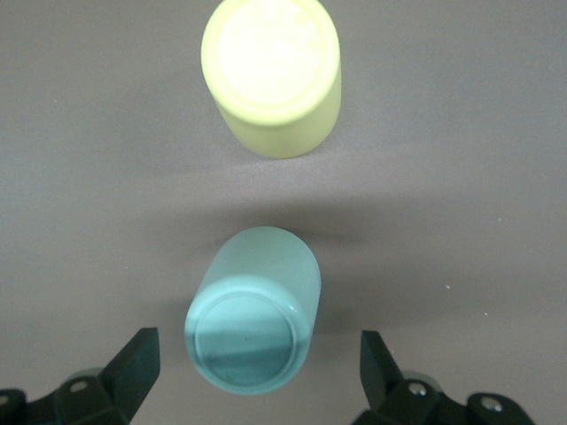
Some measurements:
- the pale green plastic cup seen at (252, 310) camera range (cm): 14.5
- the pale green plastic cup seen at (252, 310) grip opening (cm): 5.3
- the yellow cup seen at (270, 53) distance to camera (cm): 13.5
